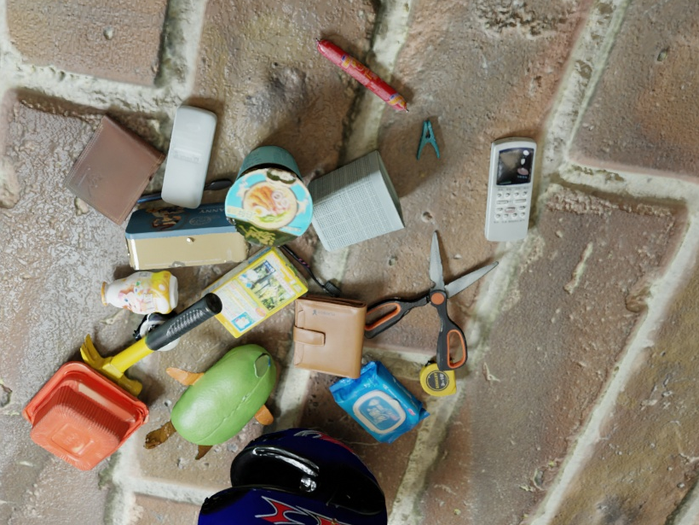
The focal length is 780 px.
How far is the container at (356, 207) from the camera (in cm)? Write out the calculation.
Edges: (311, 223), (394, 189)
Physical size ≈ 12.1 cm
Size in pixels = √((394 − 311)² + (223 − 189)²) = 90 px
Depth = focal length × physical size ÷ size in pixels = 780 × 12.1 ÷ 90 = 104.9 cm
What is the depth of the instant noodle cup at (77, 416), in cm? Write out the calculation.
Edges: (41, 388), (121, 445)
Physical size ≈ 15.7 cm
Size in pixels = √((121 − 41)² + (445 − 388)²) = 98 px
Depth = focal length × physical size ÷ size in pixels = 780 × 15.7 ÷ 98 = 125.0 cm
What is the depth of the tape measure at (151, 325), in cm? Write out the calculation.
Edges: (134, 339), (179, 339)
Physical size ≈ 6.8 cm
Size in pixels = 179 − 134 = 45 px
Depth = focal length × physical size ÷ size in pixels = 780 × 6.8 ÷ 45 = 117.9 cm
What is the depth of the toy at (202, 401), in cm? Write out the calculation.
Edges: (145, 447), (272, 357)
Physical size ≈ 24.5 cm
Size in pixels = √((272 − 145)² + (447 − 357)²) = 156 px
Depth = focal length × physical size ÷ size in pixels = 780 × 24.5 ÷ 156 = 122.5 cm
